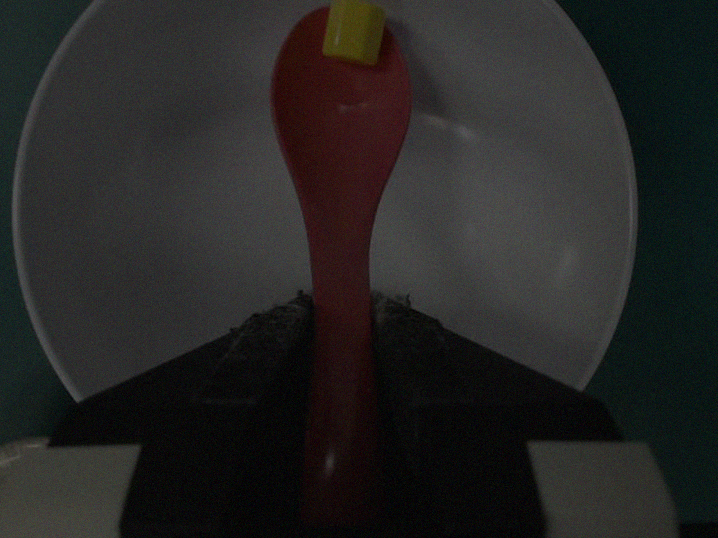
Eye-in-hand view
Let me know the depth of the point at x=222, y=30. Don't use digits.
Nineteen centimetres
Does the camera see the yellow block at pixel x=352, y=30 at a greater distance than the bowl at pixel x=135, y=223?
No
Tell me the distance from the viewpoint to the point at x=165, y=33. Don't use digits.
Eighteen centimetres
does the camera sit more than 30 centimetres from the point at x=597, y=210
No
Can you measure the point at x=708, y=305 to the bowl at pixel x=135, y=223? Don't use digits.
Nineteen centimetres
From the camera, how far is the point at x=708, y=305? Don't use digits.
Twenty-five centimetres
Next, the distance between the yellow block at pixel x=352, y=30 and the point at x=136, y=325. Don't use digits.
Ten centimetres
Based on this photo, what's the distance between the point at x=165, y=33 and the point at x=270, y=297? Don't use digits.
Nine centimetres
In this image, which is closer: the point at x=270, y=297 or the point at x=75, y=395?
The point at x=75, y=395
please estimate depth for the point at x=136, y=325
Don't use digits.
Twenty-one centimetres
